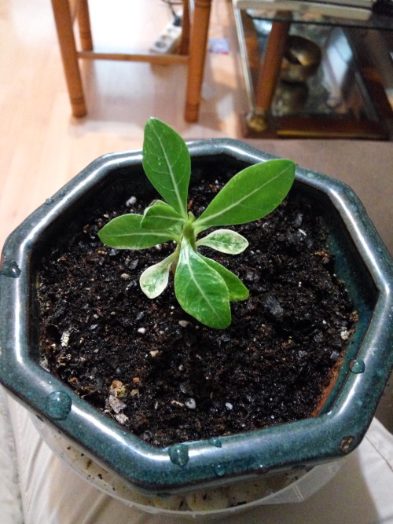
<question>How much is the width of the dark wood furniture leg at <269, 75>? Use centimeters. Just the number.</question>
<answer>5.1</answer>
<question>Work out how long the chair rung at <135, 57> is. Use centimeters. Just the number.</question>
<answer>32.6</answer>
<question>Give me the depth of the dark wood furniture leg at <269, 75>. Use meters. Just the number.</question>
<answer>1.813</answer>
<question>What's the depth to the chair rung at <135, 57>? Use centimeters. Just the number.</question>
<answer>187.9</answer>
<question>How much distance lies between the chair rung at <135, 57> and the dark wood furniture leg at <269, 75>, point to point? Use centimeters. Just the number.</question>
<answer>39.6</answer>
